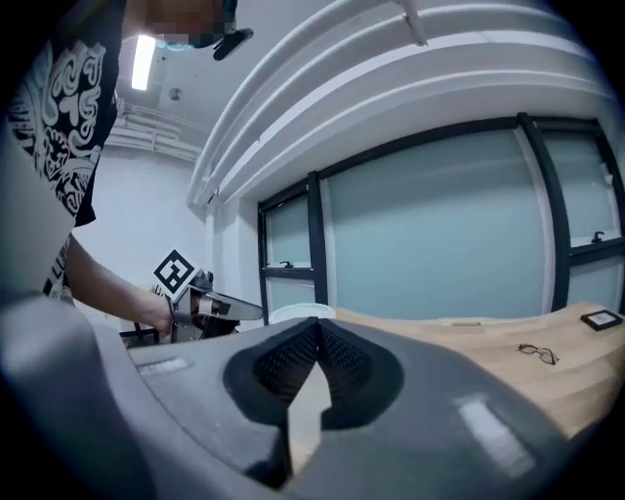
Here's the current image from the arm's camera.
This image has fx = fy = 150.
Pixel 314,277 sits 120.5 cm from the camera.
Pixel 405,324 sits 51.6 cm from the camera.
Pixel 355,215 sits 109.1 cm from the camera.
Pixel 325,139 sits 84.5 cm from the camera.
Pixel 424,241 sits 79.2 cm from the camera.
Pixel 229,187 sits 172.4 cm from the camera.
